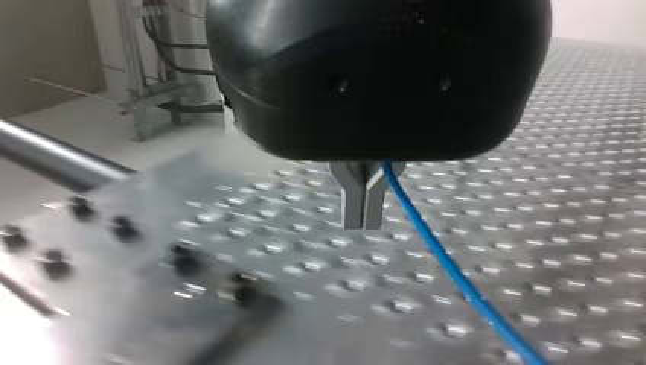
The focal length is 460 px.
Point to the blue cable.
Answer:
(442, 263)

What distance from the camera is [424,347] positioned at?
0.152 meters

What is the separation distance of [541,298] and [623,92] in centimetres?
34.7

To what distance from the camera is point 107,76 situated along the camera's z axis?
244.4 centimetres

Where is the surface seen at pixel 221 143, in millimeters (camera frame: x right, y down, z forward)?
(-67, -33, 289)

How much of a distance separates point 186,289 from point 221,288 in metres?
0.012

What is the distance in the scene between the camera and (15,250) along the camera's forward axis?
0.613ft

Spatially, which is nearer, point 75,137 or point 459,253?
point 459,253

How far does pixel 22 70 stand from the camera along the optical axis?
6.960 ft

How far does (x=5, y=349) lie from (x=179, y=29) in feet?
6.564

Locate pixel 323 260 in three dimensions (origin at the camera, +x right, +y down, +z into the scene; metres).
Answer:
(-0.002, 0.026, 0.190)

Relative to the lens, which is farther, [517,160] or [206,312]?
[517,160]

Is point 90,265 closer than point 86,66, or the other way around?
point 90,265

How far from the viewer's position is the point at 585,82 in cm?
45.3

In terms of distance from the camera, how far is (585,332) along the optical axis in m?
0.161

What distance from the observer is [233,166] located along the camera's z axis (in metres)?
0.263

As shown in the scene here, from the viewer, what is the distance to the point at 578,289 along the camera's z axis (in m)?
0.181

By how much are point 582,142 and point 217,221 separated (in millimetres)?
252
